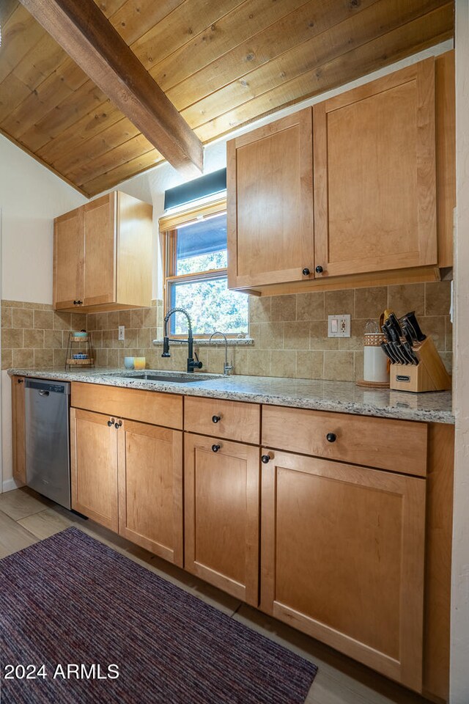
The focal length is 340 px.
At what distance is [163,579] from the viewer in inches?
64.3

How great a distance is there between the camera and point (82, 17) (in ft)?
5.26

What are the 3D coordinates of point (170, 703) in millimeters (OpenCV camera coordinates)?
(-202, 1109, 1067)

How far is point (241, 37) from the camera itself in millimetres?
1685

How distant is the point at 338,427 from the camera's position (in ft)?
3.68

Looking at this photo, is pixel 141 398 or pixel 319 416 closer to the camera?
pixel 319 416

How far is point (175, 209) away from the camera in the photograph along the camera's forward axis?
2.55m

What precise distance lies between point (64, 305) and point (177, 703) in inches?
104

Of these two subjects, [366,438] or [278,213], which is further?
[278,213]

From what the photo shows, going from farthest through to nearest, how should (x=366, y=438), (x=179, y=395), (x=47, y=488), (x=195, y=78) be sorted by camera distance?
(x=47, y=488)
(x=195, y=78)
(x=179, y=395)
(x=366, y=438)

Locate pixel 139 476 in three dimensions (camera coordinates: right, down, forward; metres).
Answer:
(-0.48, 0.63, 1.73)

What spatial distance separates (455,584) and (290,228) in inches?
56.0

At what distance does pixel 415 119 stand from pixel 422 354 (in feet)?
2.89

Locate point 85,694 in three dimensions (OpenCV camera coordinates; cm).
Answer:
(-49, 112, 111)

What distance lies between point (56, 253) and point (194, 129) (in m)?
1.54

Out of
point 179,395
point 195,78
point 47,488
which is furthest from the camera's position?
point 47,488

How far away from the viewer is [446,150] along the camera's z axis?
1.23 metres

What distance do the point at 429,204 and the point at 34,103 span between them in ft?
8.70

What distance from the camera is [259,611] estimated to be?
1.44 m

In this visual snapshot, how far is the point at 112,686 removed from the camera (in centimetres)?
113

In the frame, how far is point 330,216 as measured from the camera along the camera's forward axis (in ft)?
4.81

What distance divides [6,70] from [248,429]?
2743mm

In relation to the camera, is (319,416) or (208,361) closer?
(319,416)
